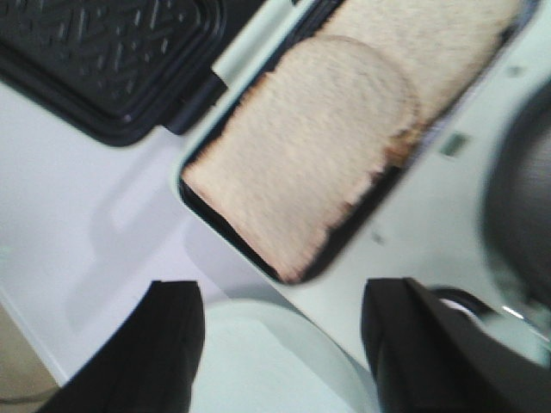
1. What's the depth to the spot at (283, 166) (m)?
0.26 meters
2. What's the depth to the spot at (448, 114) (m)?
0.26 meters
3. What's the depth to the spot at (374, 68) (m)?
0.26 meters
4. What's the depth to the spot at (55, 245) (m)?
0.40 meters
